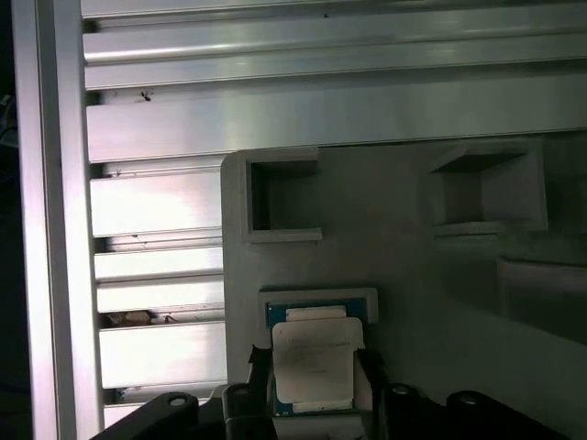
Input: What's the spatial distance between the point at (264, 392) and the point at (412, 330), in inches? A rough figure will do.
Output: Around 4 in, point to point.
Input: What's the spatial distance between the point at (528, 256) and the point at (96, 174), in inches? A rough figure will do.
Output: Around 9 in, point to point.
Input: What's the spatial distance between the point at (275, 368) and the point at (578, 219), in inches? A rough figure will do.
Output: Around 7 in, point to point.
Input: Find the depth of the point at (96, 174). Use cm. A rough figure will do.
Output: The point at (96, 174) sits about 20 cm away.
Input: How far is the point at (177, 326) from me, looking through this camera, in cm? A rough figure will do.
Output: Depth: 19 cm.
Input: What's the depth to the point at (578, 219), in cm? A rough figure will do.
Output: Depth: 19 cm.
